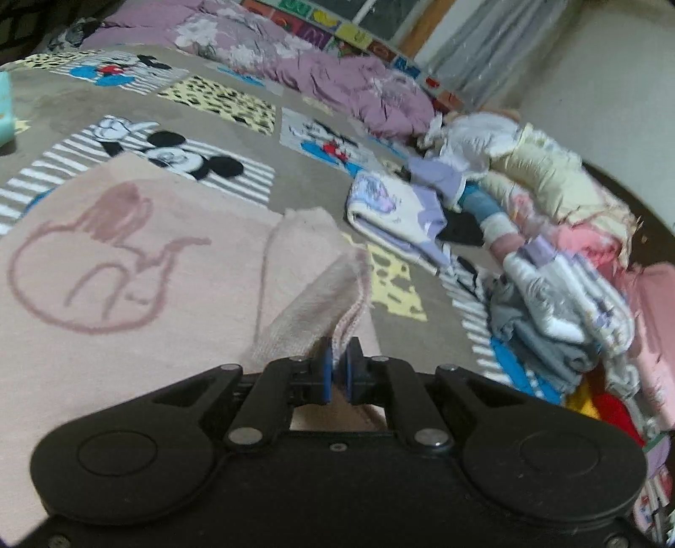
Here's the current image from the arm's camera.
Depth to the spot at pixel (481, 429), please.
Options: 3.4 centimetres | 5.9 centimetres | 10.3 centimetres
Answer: 5.9 centimetres
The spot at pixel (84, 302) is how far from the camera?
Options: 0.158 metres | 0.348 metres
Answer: 0.158 metres
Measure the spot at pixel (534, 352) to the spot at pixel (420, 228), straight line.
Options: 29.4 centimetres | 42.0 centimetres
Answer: 29.4 centimetres
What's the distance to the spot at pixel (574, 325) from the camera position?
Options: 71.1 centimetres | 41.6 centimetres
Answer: 41.6 centimetres
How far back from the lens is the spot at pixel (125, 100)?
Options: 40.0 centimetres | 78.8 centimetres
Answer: 40.0 centimetres
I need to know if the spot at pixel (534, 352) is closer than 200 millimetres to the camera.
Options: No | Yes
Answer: No
